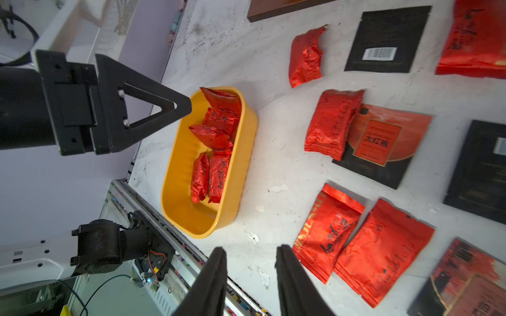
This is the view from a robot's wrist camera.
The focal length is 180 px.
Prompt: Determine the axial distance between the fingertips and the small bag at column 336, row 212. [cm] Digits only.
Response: 11.2

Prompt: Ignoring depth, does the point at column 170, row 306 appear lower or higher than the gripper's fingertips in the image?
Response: Lower

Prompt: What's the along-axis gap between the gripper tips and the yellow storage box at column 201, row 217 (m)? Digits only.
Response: 0.201

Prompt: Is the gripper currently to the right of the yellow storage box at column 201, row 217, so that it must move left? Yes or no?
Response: Yes

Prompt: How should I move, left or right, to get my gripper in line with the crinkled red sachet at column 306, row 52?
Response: right

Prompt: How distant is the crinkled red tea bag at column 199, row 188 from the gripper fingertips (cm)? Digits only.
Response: 26.8

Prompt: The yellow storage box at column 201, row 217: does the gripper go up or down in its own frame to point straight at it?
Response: down

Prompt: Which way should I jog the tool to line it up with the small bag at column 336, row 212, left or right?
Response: right

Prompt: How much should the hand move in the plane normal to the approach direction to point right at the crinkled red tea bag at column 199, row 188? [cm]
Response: left 10.0, down 12.0

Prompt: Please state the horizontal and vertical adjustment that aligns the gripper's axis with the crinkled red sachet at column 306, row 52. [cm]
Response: right 8.6, up 9.8

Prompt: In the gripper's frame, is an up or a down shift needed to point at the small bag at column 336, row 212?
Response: down

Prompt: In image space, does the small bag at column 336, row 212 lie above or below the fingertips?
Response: Above

